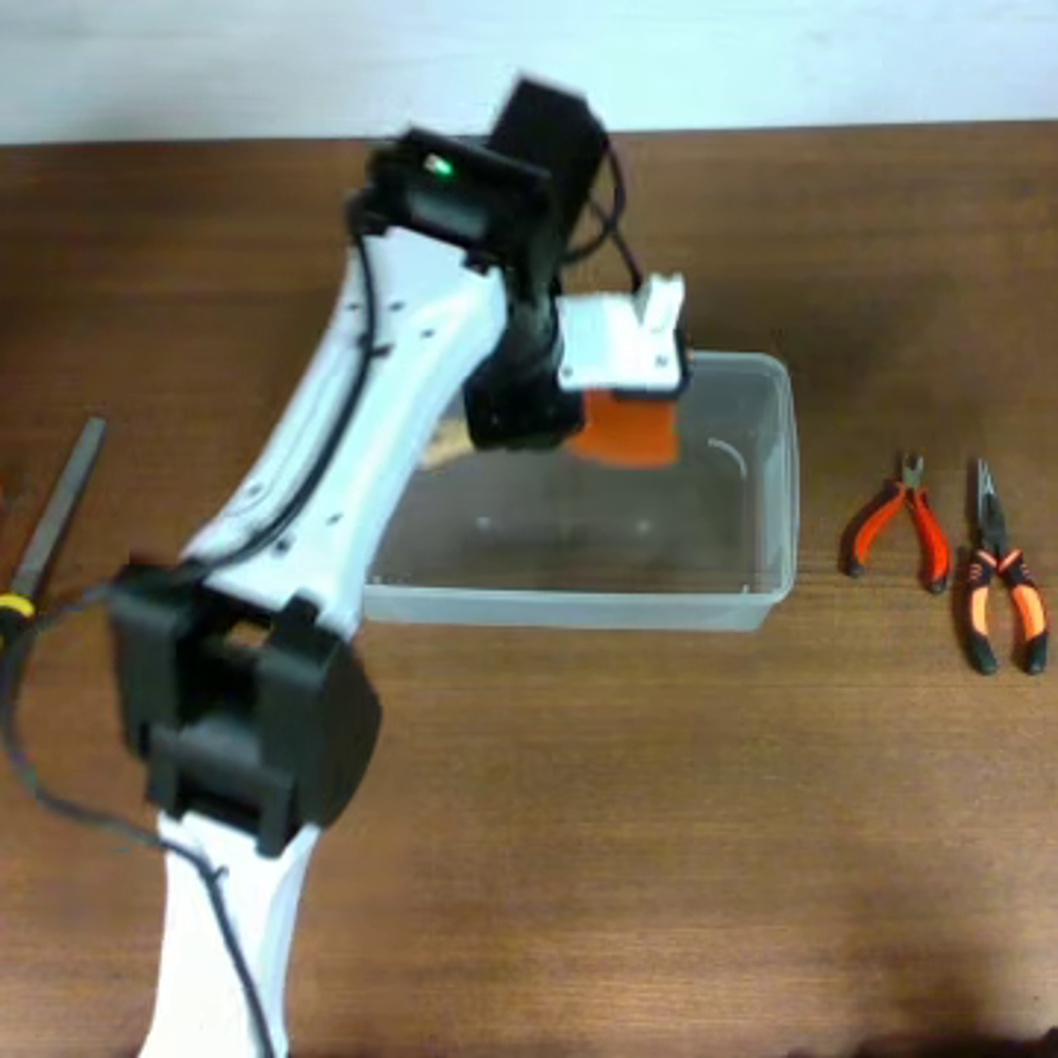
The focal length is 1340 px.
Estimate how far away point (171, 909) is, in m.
0.605
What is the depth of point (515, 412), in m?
0.755
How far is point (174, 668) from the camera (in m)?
0.518
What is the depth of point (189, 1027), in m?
0.634
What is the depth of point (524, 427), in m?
0.752
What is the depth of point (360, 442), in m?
0.539
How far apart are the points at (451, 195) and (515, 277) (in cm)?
4.6
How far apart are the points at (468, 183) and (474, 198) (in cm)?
0.8
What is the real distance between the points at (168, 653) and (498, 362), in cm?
26.7
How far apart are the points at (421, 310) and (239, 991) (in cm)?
32.4
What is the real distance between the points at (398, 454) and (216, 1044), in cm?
30.4
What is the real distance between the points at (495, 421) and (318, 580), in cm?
26.0
